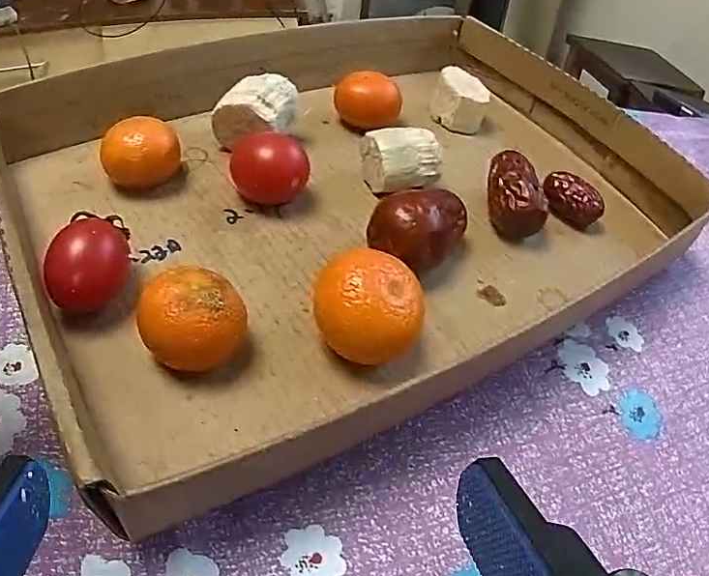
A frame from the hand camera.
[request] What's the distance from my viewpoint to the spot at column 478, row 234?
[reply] About 0.254m from the camera.
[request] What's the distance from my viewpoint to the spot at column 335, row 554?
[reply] About 0.158m from the camera.
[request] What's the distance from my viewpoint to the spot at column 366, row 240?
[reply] About 0.236m from the camera.
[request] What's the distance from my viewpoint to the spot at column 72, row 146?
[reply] About 0.258m from the camera.
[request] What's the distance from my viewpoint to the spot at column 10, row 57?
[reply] About 1.399m from the camera.
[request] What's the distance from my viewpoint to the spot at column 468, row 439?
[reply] About 0.194m from the camera.
